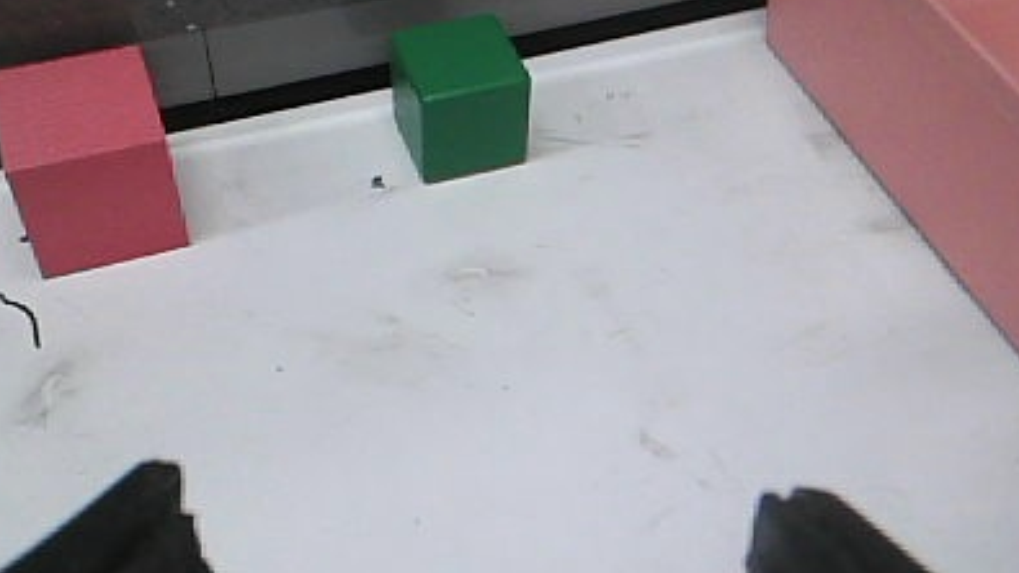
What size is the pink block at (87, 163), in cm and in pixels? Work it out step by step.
Actual span ~ 8.2 cm
Endpoints: (64, 59), (109, 261)
Span in the image = sqrt((109 - 64)**2 + (261 - 59)**2) = 207 px
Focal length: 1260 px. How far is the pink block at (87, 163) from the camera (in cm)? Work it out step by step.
Distance = focal length * actual span / span in the image = 1260 * 8.2 / 207 = 49.9 cm
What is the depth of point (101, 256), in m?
0.512
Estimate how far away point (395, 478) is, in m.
0.452
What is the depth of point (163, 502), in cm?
10.1
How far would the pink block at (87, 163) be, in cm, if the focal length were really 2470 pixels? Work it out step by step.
Distance = focal length * actual span / span in the image = 2470 * 8.2 / 207 = 97.8 cm
